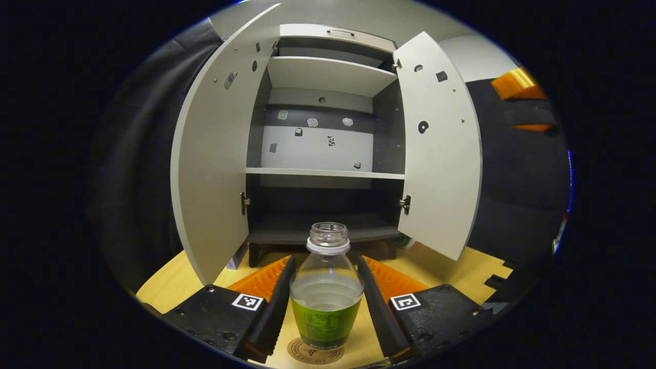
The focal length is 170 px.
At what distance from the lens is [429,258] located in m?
0.490

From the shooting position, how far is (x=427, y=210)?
14.17 inches

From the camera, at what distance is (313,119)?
0.642m

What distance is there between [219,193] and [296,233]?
0.296 metres

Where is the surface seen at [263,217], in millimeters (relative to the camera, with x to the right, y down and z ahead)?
(-239, 132, 576)

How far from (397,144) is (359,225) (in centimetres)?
34.8

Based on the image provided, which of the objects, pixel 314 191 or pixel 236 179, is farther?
pixel 314 191

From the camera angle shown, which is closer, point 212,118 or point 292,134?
point 212,118

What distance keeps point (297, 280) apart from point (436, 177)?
381 millimetres

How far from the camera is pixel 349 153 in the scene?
0.694 metres

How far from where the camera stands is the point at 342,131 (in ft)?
2.207

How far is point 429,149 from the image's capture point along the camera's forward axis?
1.144ft

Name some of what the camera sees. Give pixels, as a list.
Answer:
- coaster (315, 352)

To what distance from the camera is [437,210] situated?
326mm

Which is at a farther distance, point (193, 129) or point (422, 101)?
point (422, 101)

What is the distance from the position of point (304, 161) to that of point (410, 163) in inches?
16.27

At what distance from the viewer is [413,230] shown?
41.1 centimetres

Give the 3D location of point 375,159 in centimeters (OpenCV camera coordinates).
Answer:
(21.5, -13.6, 68.3)
